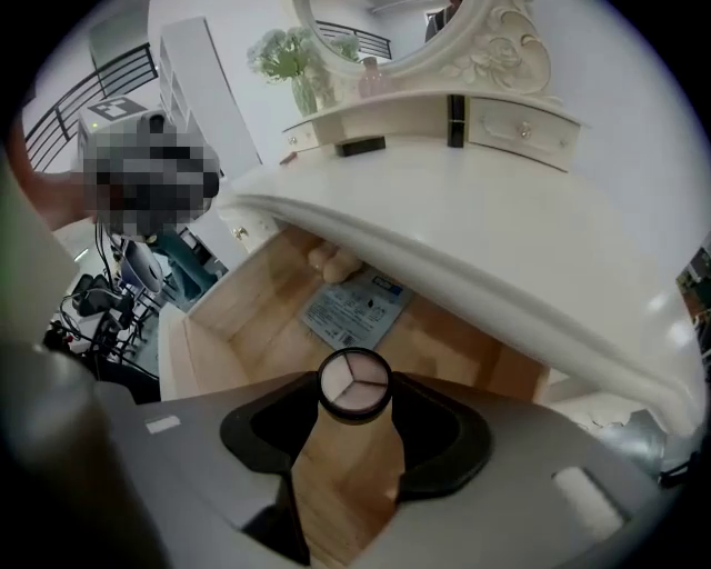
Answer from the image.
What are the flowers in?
A glass vase.

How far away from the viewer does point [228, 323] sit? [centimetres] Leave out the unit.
20.0

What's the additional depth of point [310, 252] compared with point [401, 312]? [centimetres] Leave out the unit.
6.4

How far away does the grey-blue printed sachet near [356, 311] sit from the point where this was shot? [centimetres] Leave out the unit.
19.2

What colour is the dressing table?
The dressing table is creamy white.

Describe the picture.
A gripper holds a small round three-part makeup palette above an open wooden drawer of a white dressing table with a mirror.

